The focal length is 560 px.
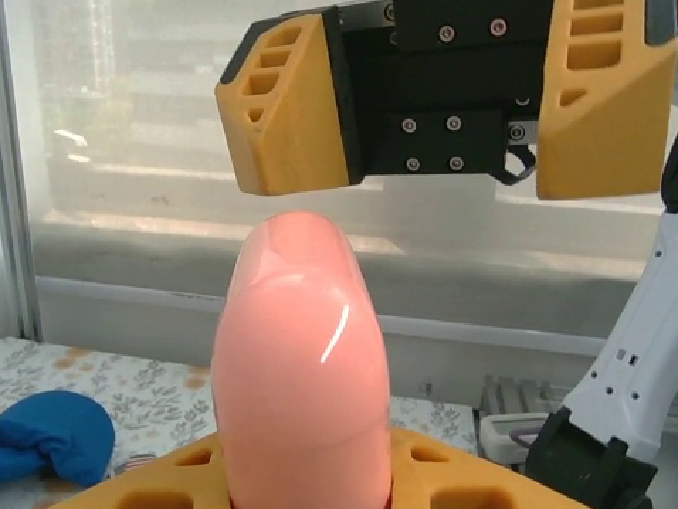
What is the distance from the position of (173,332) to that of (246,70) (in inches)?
32.14

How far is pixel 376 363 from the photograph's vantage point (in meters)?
0.064

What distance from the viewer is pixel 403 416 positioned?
717mm

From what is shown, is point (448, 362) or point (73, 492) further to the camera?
point (448, 362)

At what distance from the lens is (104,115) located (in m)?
0.812

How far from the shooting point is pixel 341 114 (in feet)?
0.629

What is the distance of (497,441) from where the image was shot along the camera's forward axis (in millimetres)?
639

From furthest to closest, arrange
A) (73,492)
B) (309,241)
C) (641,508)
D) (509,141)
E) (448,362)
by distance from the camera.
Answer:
(448,362) > (73,492) > (641,508) > (509,141) > (309,241)

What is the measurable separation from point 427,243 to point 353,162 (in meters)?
0.625

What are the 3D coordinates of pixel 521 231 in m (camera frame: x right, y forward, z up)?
(0.254, 0.799, 0.032)

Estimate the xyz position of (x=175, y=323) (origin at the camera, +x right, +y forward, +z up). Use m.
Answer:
(-0.272, 0.912, -0.115)

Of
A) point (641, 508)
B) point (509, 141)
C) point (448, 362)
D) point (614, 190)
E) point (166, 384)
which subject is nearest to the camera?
point (614, 190)

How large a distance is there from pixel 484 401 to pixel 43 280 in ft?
2.388

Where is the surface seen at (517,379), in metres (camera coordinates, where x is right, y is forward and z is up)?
(0.257, 0.826, -0.181)

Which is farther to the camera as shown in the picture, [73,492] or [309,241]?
[73,492]

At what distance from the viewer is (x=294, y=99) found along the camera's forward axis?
0.154 metres

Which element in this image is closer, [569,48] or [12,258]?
[569,48]

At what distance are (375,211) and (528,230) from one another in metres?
0.215

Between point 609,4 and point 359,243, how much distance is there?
694 millimetres

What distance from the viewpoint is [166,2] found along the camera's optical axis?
750 mm

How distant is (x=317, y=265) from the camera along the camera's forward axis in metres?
0.069

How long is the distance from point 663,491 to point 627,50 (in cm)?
65.6

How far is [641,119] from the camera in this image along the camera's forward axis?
12.0 centimetres
